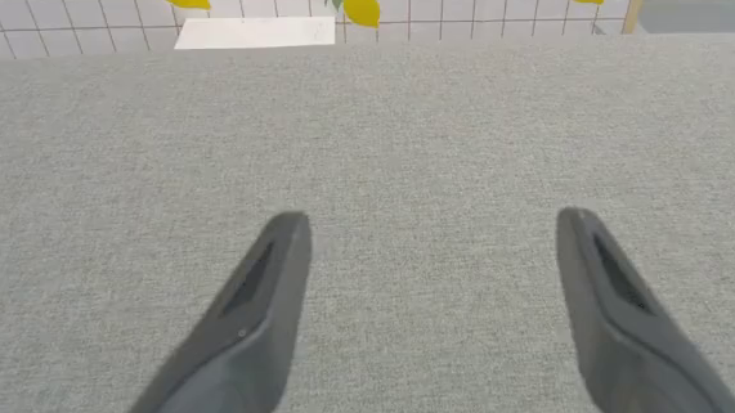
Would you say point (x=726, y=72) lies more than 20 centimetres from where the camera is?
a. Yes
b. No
a
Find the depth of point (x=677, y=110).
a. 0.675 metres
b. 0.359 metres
b
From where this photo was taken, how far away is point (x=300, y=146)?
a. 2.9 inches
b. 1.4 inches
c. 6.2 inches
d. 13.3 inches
d
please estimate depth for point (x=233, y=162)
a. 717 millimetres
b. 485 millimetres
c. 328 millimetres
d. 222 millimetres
c
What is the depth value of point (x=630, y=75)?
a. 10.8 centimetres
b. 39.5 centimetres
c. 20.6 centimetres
b
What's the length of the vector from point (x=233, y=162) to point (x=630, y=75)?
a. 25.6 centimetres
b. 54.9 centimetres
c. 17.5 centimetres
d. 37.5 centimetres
a
